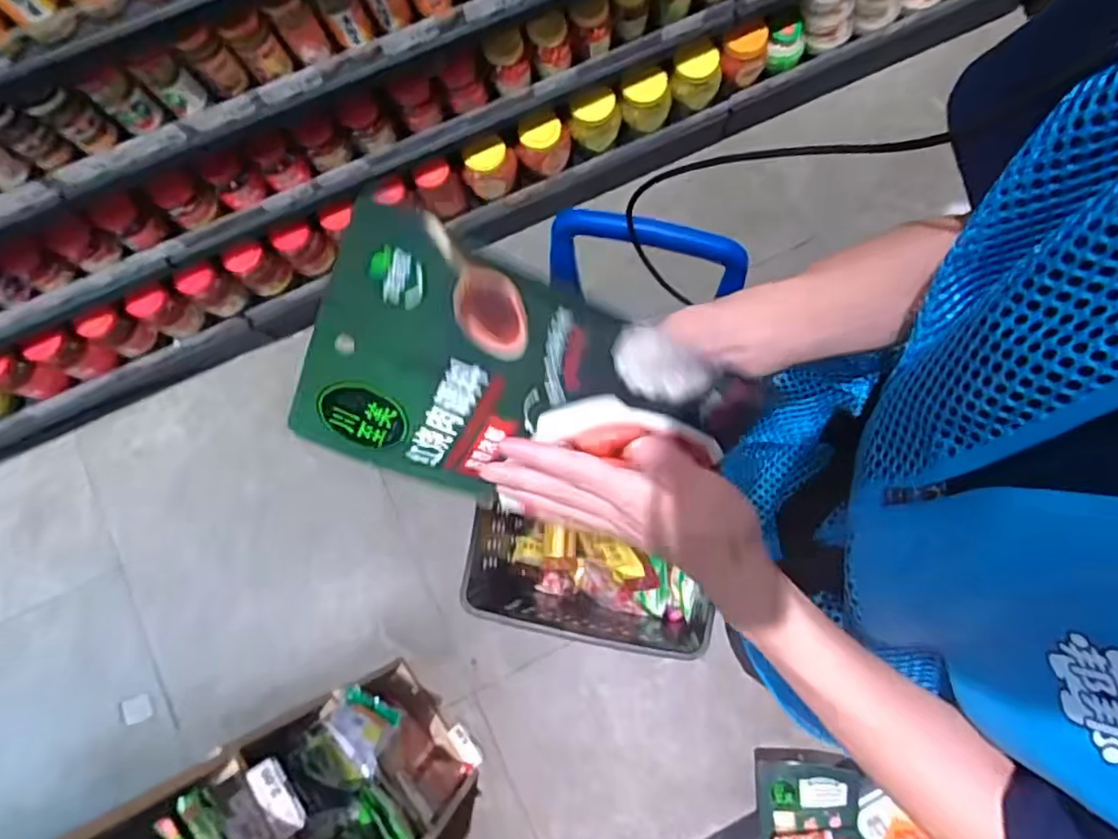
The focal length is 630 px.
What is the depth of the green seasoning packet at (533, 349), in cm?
35.7
